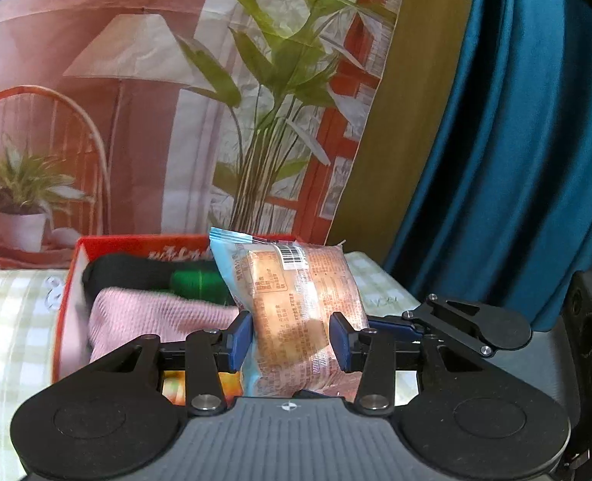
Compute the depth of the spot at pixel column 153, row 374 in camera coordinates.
7.0 centimetres
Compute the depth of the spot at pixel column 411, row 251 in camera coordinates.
78.6 centimetres
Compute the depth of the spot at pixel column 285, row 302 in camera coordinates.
14.8 centimetres
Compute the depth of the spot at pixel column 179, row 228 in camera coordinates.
53.7 centimetres
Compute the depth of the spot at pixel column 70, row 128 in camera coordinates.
35.2 centimetres
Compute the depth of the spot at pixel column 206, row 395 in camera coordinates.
6.0 centimetres
